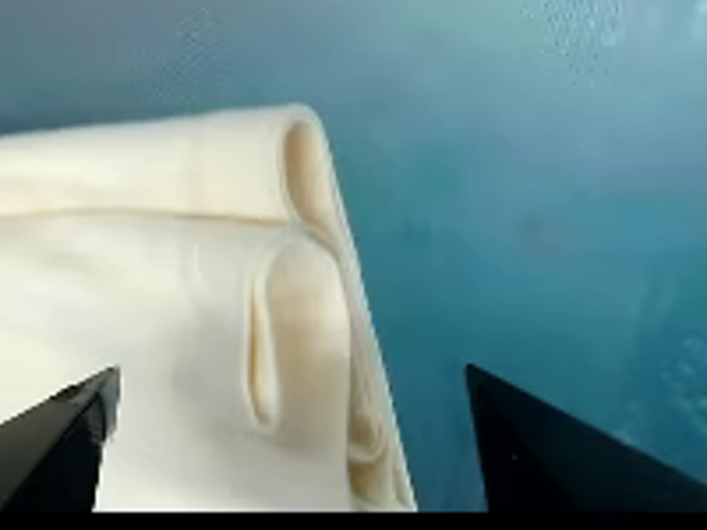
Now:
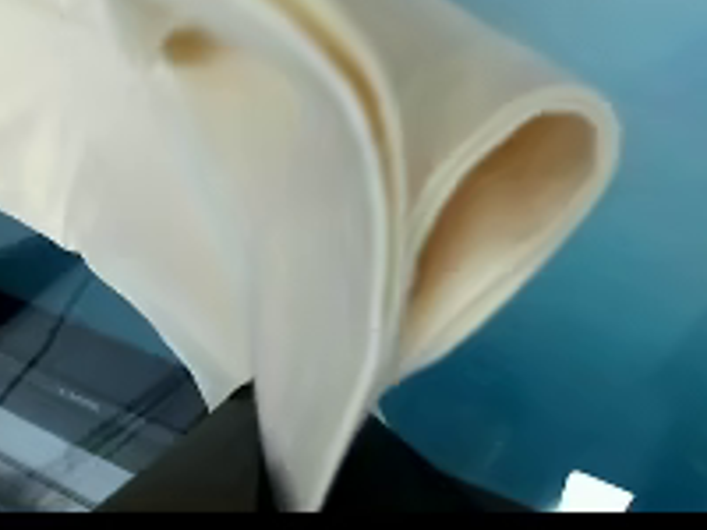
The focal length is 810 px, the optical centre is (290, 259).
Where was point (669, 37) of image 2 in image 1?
[391, 230]
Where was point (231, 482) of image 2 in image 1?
on the gripper
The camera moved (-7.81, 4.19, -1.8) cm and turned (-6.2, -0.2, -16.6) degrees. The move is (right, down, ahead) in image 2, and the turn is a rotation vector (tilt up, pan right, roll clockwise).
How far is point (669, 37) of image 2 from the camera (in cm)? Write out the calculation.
Same point in image 1: (391, 230)
Lens distortion: small
With the camera's turn undone = (391, 230) rotated by (6.2, 0.2, 16.6) degrees = (411, 174)
Disparity in x = 411 − 669 = -258 px
Pixels from centre = 411 − 290 = 121 px
Depth = (focal length × move right − pixels from centre × move ahead) / disparity = (810 × (-7.81) − 121 × (-1.8)) / (-258) = (-6326.1 − (-217.8)) / (-258) = -6108.3 / (-258) = 23.7 cm
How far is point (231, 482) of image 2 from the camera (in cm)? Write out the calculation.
Same point in image 1: it moves with the camera, so can't triangulate
Depth ≈ 13.4 cm
